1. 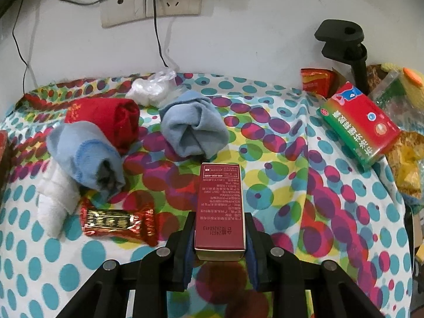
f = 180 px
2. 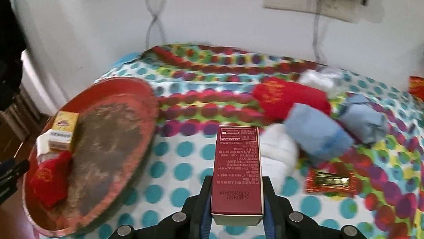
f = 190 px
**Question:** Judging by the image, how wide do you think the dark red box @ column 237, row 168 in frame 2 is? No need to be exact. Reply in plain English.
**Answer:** 3 centimeters

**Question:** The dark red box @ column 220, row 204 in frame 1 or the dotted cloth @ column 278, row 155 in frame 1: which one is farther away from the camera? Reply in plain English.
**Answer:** The dotted cloth sits farther back.

